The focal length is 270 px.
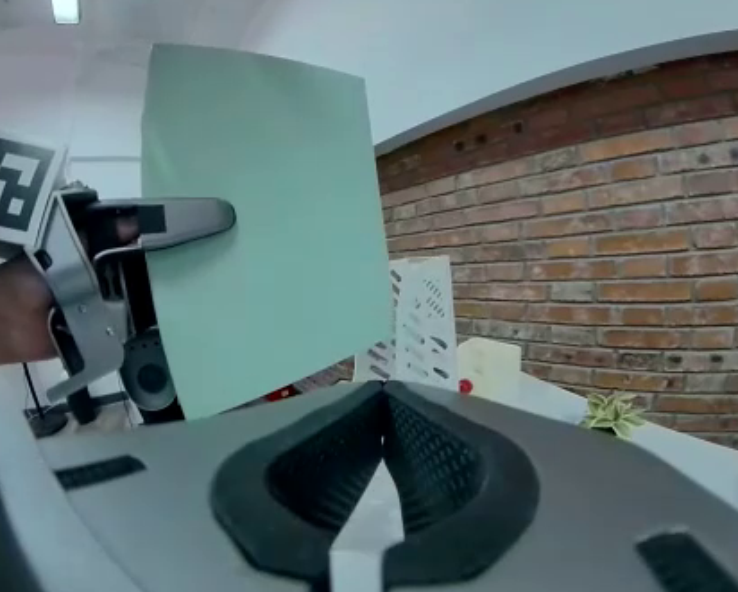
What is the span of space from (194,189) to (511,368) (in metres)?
0.563

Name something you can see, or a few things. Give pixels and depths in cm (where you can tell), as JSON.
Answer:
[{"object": "folder", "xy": [264, 223], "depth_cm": 22.0}, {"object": "file holder", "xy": [421, 316]}]

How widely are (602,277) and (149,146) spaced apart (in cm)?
83.1

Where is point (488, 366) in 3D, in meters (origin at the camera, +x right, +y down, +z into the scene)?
(0.231, 0.144, 0.504)

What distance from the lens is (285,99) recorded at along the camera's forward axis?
21.4 cm

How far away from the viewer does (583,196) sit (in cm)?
51.8

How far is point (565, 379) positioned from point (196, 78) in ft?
3.099

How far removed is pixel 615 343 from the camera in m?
0.533

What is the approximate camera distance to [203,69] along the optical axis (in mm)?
161

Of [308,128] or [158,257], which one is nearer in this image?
[158,257]

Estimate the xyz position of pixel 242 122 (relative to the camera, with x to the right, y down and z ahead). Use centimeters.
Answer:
(-11.2, -14.4, 19.3)

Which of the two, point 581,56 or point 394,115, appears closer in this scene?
point 581,56

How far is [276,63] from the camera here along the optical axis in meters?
0.200

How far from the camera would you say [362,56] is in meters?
0.756

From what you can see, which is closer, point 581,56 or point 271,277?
point 271,277

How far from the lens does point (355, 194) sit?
0.278 m

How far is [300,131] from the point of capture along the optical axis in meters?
0.229

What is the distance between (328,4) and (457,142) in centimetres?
97.8
